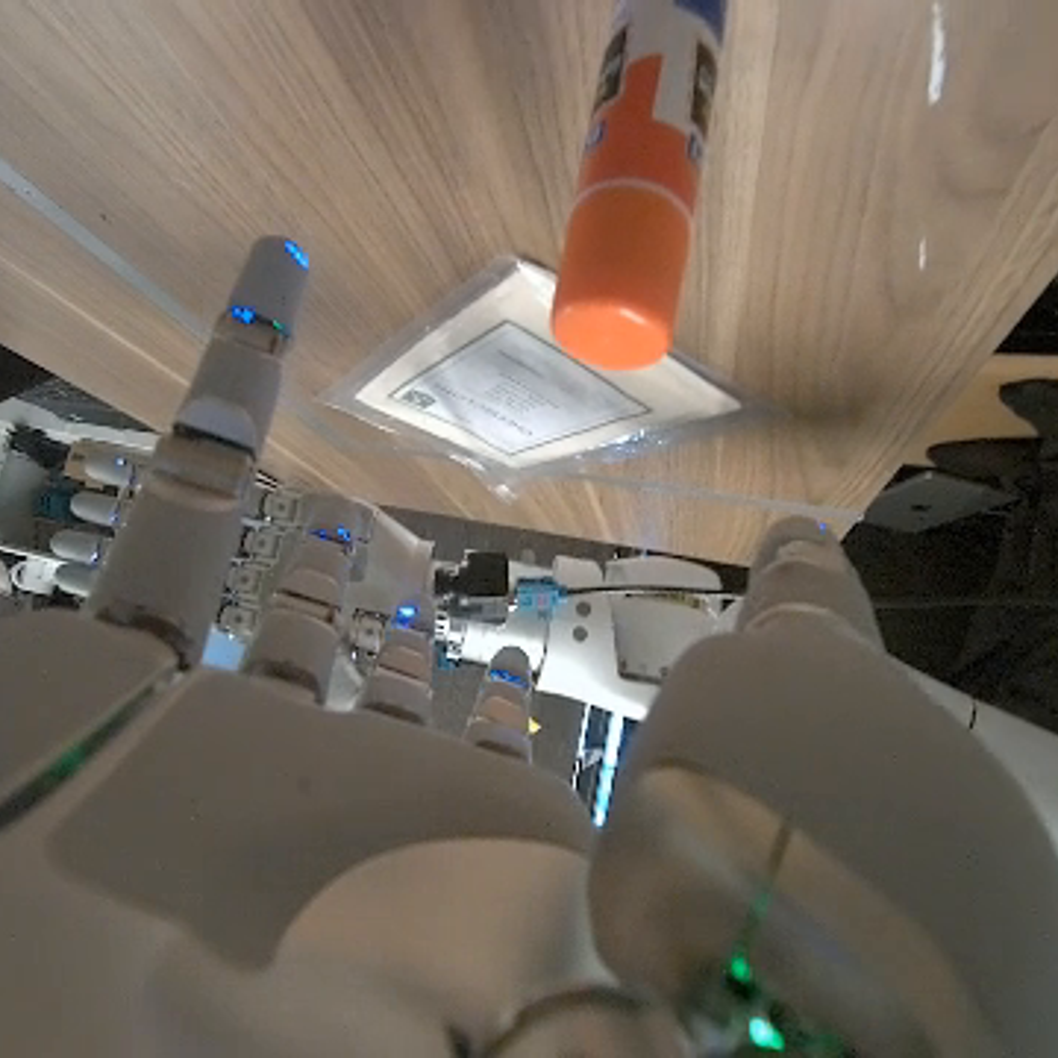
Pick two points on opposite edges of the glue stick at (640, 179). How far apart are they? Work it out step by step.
Real span ~ 2.5 cm
Edges: (580, 169), (698, 190)
Span in pixels = sqrt((698 - 580)**2 + (190 - 169)**2) = 120 px
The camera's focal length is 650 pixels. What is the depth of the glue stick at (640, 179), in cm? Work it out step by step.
Distance = focal length * real span / span in pixels = 650 * 2.5 / 120 = 13.5 cm
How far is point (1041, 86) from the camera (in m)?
0.174
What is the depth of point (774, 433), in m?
0.397
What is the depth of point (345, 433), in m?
0.588
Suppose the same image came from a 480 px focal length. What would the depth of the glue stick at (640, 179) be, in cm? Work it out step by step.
Distance = focal length * real span / span in pixels = 480 * 2.5 / 120 = 10.0 cm
